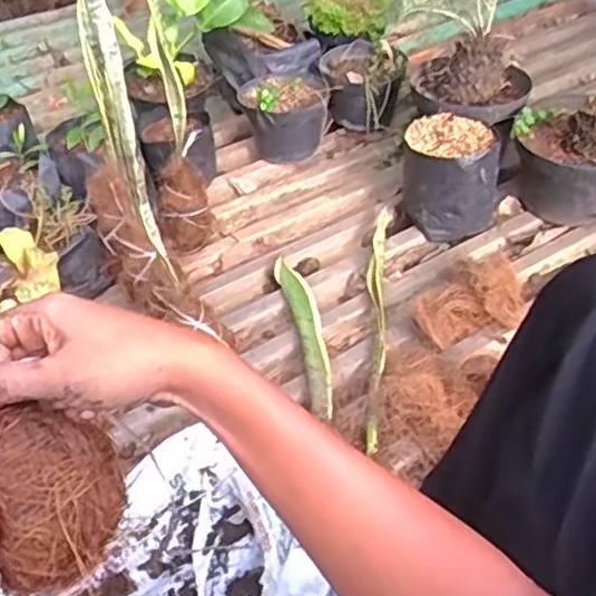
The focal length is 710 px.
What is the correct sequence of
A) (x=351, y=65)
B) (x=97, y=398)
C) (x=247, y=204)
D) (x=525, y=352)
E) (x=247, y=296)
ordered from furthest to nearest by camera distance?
1. (x=351, y=65)
2. (x=247, y=204)
3. (x=247, y=296)
4. (x=525, y=352)
5. (x=97, y=398)

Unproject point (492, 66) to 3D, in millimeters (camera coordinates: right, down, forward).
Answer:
(333, -397, 1210)

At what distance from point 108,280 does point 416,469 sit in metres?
0.535

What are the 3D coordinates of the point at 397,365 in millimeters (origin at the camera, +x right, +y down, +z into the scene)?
(136, 93, 980)

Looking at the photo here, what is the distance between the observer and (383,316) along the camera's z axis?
1.041 meters

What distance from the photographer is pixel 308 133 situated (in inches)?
49.82

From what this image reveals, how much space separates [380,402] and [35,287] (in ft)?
1.529

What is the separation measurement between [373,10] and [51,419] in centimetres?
122.5

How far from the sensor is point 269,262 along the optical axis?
1.170 meters

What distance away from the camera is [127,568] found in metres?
0.827

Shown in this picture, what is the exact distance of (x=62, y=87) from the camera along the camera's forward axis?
1556mm

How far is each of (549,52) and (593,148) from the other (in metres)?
0.684

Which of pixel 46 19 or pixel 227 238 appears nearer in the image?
pixel 227 238

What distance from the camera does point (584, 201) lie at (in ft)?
3.783

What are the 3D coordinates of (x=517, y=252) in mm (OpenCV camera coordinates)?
(357, -75, 1154)

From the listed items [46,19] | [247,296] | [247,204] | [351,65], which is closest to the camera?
[247,296]

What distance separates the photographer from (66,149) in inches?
45.45

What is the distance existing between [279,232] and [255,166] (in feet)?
0.535

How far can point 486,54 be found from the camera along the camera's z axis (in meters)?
1.203

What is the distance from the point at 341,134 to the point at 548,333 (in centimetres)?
104.1

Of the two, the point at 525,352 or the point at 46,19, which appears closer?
the point at 525,352

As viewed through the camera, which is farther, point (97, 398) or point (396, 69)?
point (396, 69)

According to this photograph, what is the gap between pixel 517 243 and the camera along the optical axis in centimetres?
117.1
